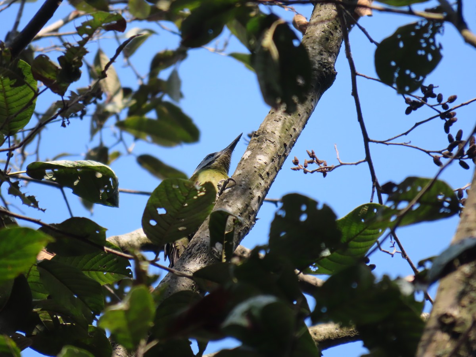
farther of the twig at [358, 106] and the leaf with holes at [281, 65]	the twig
the dark silhouetted leaf at [81, 179] camera distance	115.9 centimeters
depth at the surface at [25, 301]	106.9 centimeters
the surface at [173, 223] distance to camera	104.2 centimeters
measured depth of the surface at [227, 239]	103.6 centimeters
